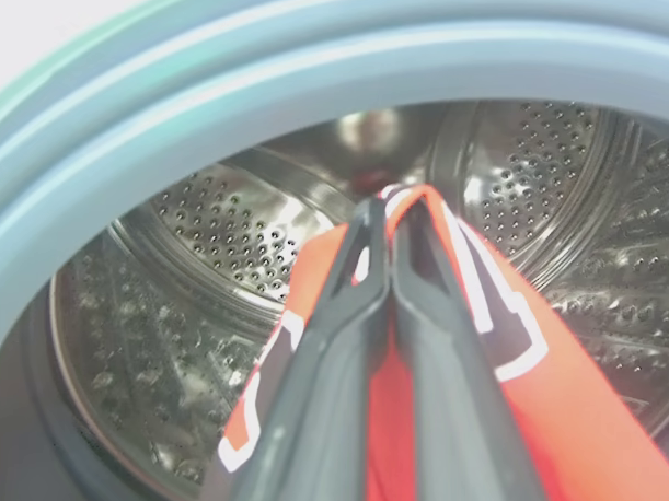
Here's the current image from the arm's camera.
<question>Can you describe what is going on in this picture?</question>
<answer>A dark grey gripper is pinching a piece of orange-red fabric with black and white markings. It is at the round opening of a shiny metal drum with many small holes, like that of a washing machine. A pale bluish-grey rim curves around the top of the opening.</answer>
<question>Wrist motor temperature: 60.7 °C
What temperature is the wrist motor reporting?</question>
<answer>The wrist motor is reporting 60.7 °C.</answer>
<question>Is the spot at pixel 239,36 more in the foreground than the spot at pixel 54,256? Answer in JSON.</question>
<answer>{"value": true}</answer>
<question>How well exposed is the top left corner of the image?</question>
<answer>Very bright, washed out to white</answer>
